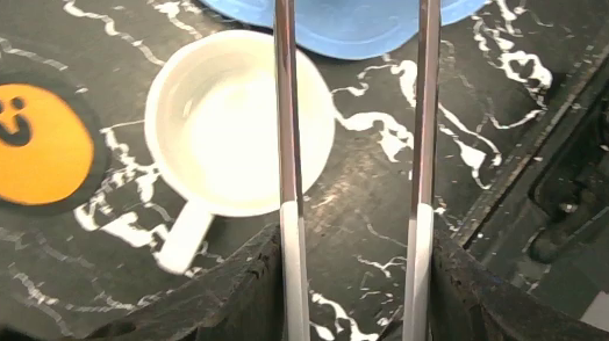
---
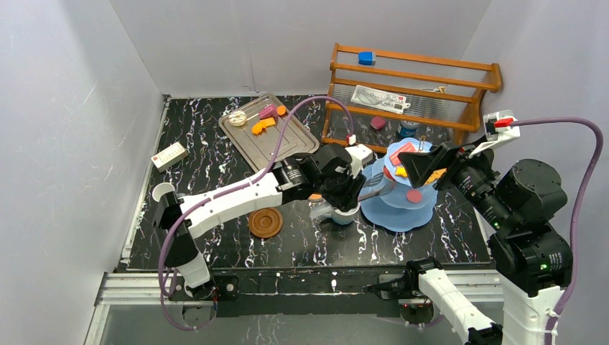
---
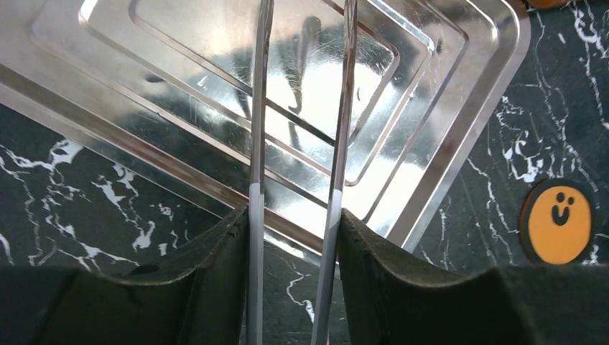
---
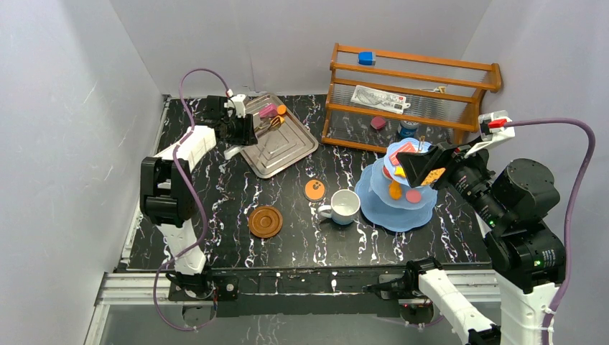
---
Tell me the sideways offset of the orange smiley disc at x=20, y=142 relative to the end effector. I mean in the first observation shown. left by 0.199 m
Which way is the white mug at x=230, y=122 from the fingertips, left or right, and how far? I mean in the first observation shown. left by 0.082 m
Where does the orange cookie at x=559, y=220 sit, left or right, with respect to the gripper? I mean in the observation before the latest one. right
